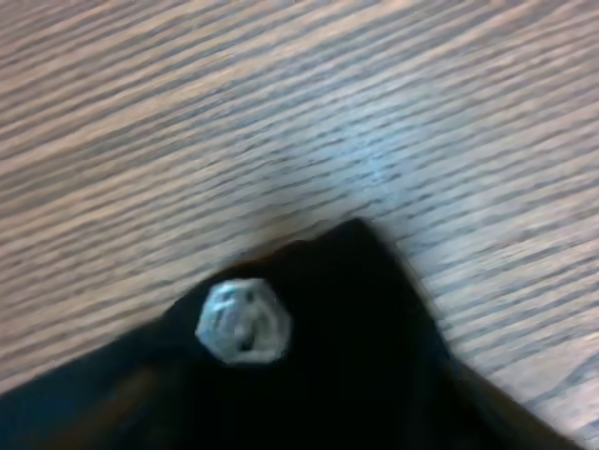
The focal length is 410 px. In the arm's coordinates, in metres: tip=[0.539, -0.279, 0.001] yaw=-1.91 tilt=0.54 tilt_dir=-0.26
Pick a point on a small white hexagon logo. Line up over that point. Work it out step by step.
Small white hexagon logo: at (242, 321)
Spot straight below the gripper: (312, 365)
Gap right in the image: about -0.016 m
Gap up in the image: about 0.010 m
Image right, in the arm's axes = (cos(yaw), sin(yaw)) = (cos(-1.91), sin(-1.91)) = (-0.333, -0.943)
Image up, in the arm's axes = (-sin(yaw), cos(yaw)) = (0.943, -0.333)
Move = gap right * image right + gap up * image up = -0.016 * (-0.333, -0.943) + 0.010 * (0.943, -0.333) = (0.015, 0.012) m
Goal = tip + move = (0.539, -0.279) + (0.015, 0.012) = (0.554, -0.267) m
Length of the move = sqrt(0.015^2 + 0.012^2) = 0.019 m
Lined up before the move (within 0.02 m)? 0.019 < 0.02, so yes
